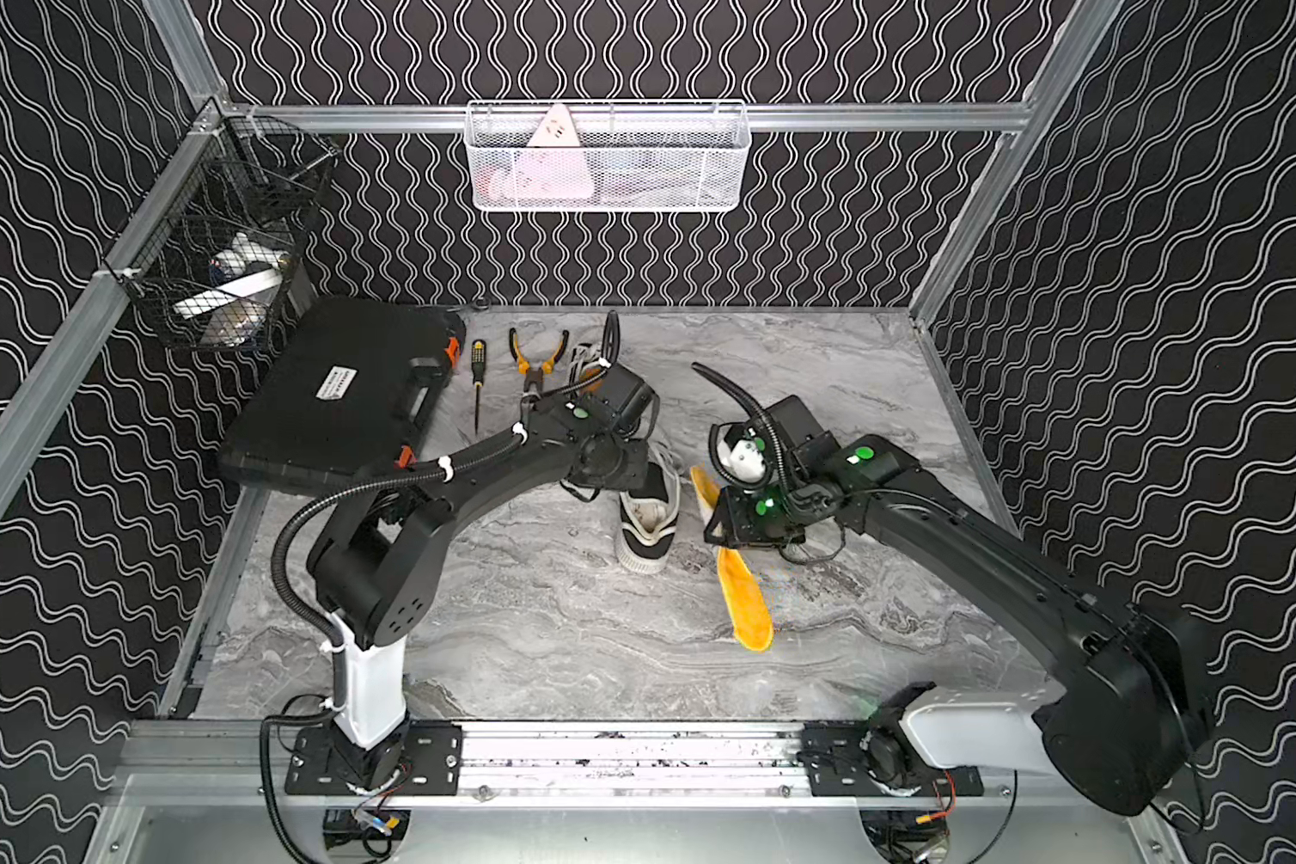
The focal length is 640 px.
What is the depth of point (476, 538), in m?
0.940
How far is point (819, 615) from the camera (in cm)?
87.3
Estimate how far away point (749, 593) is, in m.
0.761
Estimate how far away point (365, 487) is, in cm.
47.5
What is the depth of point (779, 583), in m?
0.900
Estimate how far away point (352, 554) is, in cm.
50.9
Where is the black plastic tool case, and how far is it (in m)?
(341, 403), 1.020 m
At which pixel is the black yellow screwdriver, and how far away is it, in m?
(479, 346), 1.135 m
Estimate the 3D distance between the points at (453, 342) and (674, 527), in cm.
48.5
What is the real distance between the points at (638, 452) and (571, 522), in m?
0.197
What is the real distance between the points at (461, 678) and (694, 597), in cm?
32.6
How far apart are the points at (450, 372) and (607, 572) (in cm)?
44.0
